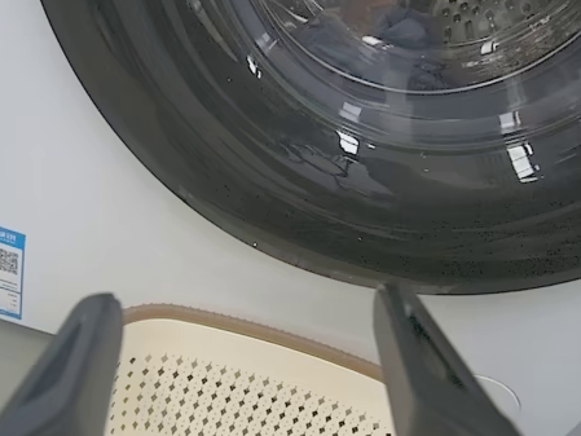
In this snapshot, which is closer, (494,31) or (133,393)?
(494,31)

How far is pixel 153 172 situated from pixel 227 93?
0.071m

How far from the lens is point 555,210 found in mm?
393

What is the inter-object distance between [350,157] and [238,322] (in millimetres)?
166

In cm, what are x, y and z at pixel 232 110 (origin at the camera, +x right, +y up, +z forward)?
(-3.7, 6.5, 38.4)

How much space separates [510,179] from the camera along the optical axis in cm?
39.6

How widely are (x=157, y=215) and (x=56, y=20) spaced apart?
16.0 cm

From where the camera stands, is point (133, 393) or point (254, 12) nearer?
point (254, 12)

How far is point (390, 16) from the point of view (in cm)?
38.7

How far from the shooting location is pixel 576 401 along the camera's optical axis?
540 millimetres

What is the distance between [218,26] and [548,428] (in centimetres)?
44.3

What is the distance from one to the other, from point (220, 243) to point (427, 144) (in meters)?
0.167

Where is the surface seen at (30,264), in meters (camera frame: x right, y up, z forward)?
(-0.210, -0.038, 0.501)

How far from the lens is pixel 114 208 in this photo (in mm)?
459

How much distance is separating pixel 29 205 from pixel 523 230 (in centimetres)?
34.6

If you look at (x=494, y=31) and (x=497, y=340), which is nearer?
(x=494, y=31)

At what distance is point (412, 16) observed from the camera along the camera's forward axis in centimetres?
38.6

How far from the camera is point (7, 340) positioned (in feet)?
1.834

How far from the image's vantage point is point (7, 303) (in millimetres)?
535

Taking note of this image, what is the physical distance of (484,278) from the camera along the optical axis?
1.382 ft

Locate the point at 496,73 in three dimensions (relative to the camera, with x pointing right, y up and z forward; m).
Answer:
(0.128, 0.090, 0.398)
